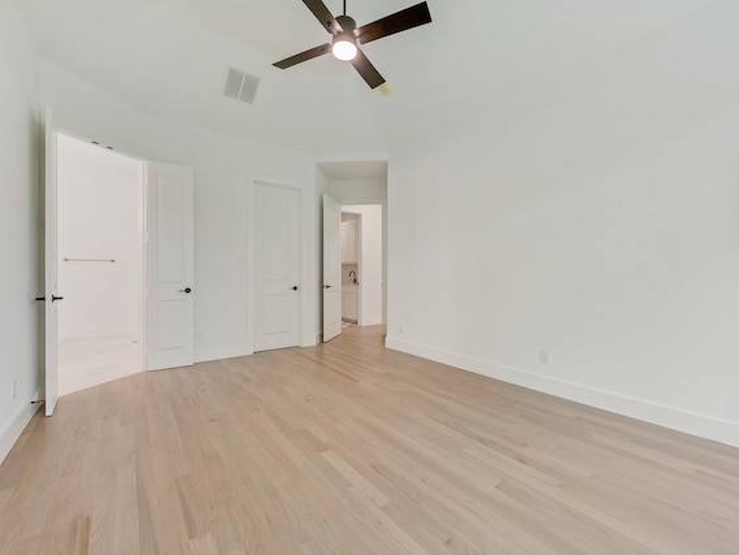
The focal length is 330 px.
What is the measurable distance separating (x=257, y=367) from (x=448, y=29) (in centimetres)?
417

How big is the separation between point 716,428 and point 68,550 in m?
3.85

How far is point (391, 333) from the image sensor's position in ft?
16.7

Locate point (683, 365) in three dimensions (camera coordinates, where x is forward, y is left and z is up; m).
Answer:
(2.43, -2.38, -0.67)

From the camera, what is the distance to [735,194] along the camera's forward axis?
2229 millimetres

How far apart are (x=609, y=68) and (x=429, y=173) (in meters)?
2.16

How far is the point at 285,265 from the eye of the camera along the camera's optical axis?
5035 mm

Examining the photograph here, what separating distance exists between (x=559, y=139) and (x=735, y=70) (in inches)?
45.4

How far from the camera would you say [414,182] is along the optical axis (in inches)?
185

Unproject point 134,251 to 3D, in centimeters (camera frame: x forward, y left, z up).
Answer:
(603, 424, 47)

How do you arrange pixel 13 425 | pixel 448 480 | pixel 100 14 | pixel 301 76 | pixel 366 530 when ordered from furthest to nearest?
pixel 301 76
pixel 100 14
pixel 13 425
pixel 448 480
pixel 366 530

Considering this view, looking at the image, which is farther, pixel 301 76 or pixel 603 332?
pixel 301 76

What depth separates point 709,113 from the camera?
7.56 feet

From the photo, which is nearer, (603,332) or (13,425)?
(13,425)

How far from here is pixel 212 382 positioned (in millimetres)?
3508

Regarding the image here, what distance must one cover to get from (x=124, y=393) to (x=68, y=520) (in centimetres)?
190

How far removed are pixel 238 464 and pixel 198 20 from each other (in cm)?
392

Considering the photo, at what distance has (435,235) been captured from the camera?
173 inches

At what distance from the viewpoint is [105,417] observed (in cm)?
269

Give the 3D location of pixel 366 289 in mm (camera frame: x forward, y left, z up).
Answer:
(7405, 49, -263)

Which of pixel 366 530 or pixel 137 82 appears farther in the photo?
pixel 137 82

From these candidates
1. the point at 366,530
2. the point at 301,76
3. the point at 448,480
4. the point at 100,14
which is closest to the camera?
the point at 366,530

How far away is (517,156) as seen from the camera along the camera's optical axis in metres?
3.46
